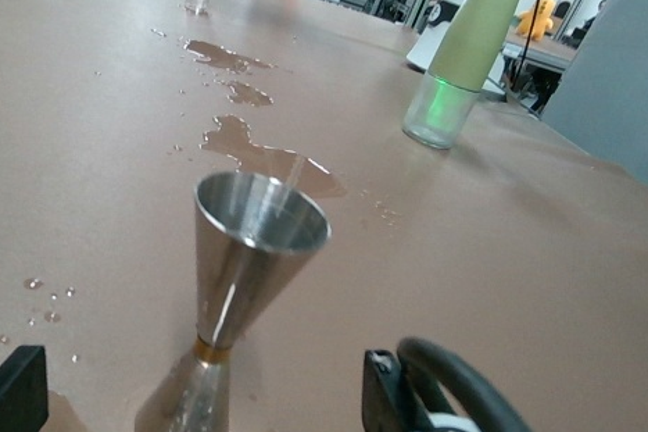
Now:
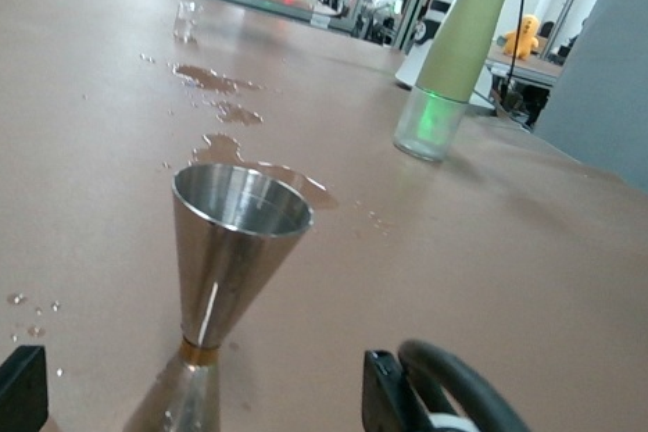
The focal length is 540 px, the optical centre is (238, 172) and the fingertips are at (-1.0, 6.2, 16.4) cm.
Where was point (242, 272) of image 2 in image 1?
[257, 282]
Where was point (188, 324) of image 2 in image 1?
[202, 324]
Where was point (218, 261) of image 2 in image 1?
[235, 270]
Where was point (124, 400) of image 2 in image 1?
[136, 388]
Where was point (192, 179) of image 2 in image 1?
[213, 187]
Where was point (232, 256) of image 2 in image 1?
[249, 267]
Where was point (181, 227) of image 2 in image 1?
[201, 237]
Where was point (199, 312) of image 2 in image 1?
[214, 314]
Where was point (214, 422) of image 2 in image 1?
[224, 416]
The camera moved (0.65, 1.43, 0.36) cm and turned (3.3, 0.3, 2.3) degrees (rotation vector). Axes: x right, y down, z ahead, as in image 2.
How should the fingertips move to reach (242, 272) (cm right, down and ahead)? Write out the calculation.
Match in image 1: (257, 282)
Lens distortion: small
Without the rotation = (257, 282) rotated by (-3.3, -0.3, -2.3) degrees = (259, 314)
Disparity in y = 314 - 272 = 42 px
Pixels from centre = 314 - 172 = 142 px
Depth = (focal length · move down - pixels from centre · move ahead) / disparity = (540 · 1.43 - 142 · 0.36) / 42 = (772.2 - 51.12) / 42 = 721.08 / 42 = 17.2 cm
Right of the camera = (x - centre x) · depth / focal length = (242 - 238) · 17.2 / 540 = 0.1 cm
Down from the camera = (y - centre y) · depth / focal length = (272 - 172) · 17.2 / 540 = 3.2 cm
Offset = (right, down, depth) - fingertips = (0.1, 3.2, 17.2) - (-1.0, 6.2, 16.4) = (1.1, -3.0, 0.8) cm
Between the fingers? no
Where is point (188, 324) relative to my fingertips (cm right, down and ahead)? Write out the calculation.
Match in image 1: (202, 324)
Lens distortion: small
Without the rotation = (202, 324) rotated by (-3.3, -0.3, -2.3) degrees = (205, 360)
Disparity in y = 360 - 324 = 36 px
Pixels from centre = 360 - 172 = 188 px
Depth = (focal length · move down - pixels from centre · move ahead) / disparity = (540 · 1.43 - 188 · 0.36) / 36 = (772.2 - 67.68) / 36 = 704.52 / 36 = 19.6 cm
Right of the camera = (x - centre x) · depth / focal length = (188 - 238) · 19.6 / 540 = -1.8 cm
Down from the camera = (y - centre y) · depth / focal length = (324 - 172) · 19.6 / 540 = 5.5 cm
Offset = (right, down, depth) - fingertips = (-1.8, 5.5, 19.6) - (-1.0, 6.2, 16.4) = (-0.8, -0.7, 3.2) cm
Between the fingers? no
